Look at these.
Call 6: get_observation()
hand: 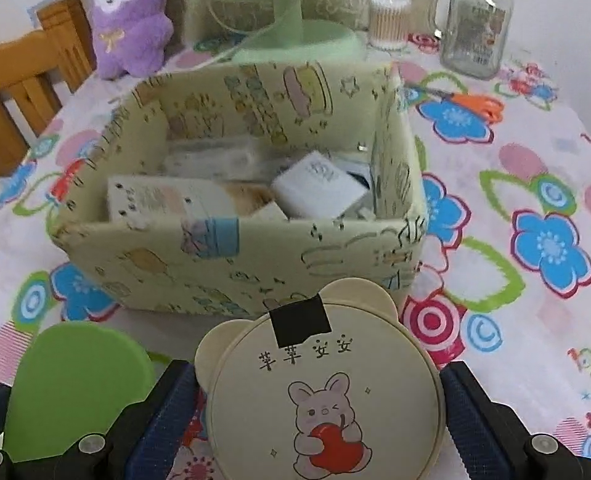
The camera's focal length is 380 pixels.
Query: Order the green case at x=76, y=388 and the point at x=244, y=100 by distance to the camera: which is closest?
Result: green case at x=76, y=388
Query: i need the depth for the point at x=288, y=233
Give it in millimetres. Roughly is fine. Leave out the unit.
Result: 161
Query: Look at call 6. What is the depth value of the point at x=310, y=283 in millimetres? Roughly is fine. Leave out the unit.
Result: 192
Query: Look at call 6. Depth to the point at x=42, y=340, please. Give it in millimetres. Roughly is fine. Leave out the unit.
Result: 127
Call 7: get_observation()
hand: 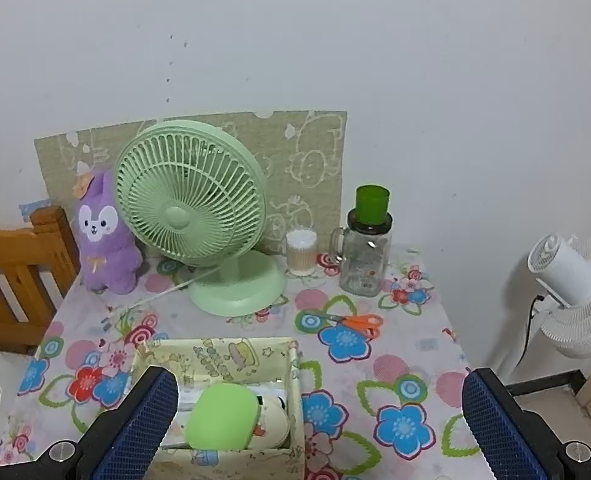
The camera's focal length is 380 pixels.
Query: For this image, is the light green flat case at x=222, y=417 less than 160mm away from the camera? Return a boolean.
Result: False
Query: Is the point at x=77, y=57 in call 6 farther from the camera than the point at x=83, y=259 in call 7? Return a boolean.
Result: False
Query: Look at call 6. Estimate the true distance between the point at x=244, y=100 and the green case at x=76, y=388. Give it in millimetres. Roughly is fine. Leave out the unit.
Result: 227
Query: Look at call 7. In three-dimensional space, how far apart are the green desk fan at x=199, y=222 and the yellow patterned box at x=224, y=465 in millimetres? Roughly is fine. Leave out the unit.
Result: 286
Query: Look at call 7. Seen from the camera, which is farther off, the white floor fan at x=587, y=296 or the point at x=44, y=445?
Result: white floor fan at x=587, y=296
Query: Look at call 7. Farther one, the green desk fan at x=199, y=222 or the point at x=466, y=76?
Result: point at x=466, y=76
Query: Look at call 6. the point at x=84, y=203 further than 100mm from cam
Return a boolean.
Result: True
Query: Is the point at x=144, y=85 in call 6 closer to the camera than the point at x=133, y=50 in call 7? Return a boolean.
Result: True
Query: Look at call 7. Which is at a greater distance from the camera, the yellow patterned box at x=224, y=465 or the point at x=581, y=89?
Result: point at x=581, y=89
